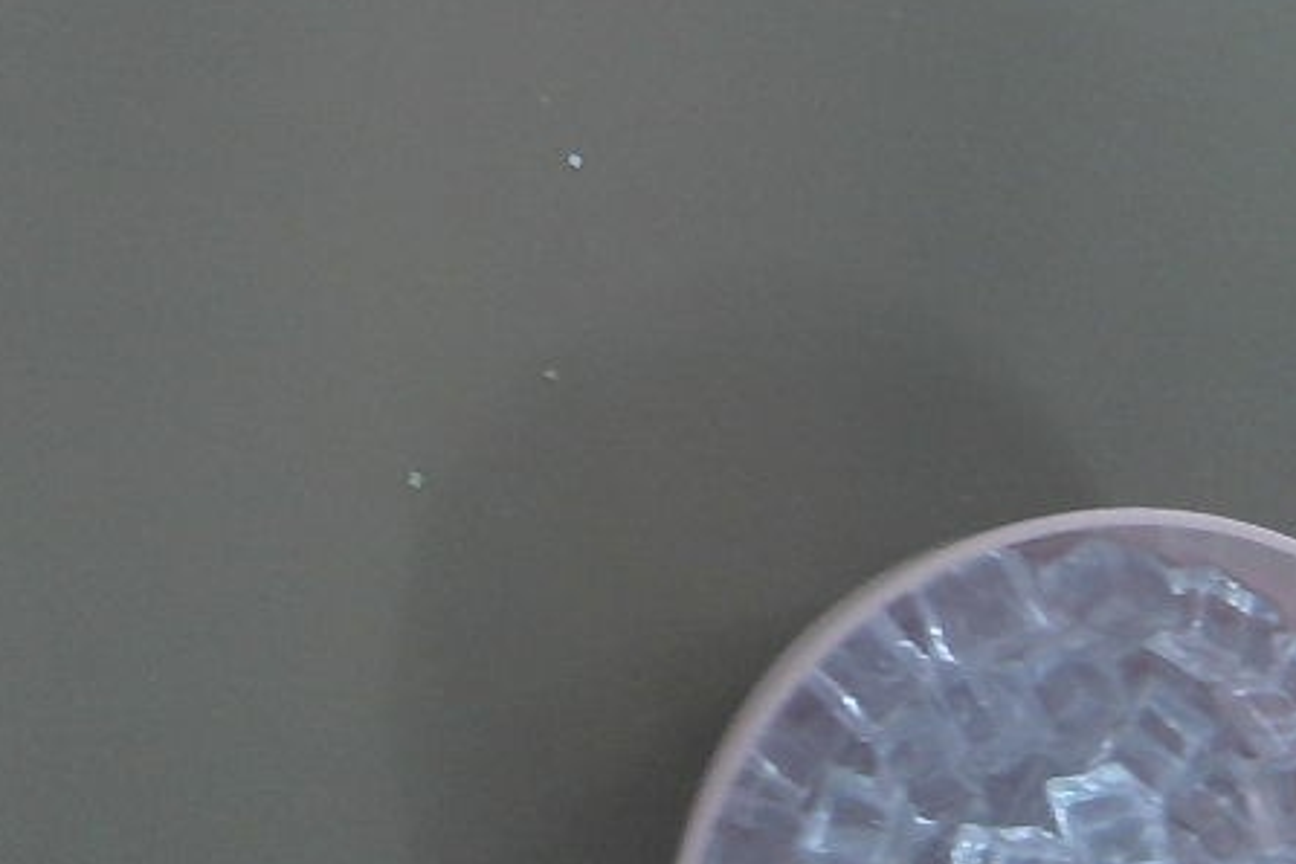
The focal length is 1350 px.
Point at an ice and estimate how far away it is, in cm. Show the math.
Pixel: (1114, 830)
Endpoints: (1071, 846), (1163, 819)
Size in pixels = sqrt((1163 - 1071)^2 + (846 - 819)^2) = 96 px
Actual size ≈ 2.3 cm
Distance from the camera = focal length * actual size / size in pixels = 1350 * 2.3 / 96 = 32.3 cm
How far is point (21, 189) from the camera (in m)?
0.36
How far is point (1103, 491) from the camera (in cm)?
38.2
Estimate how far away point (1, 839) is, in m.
0.35
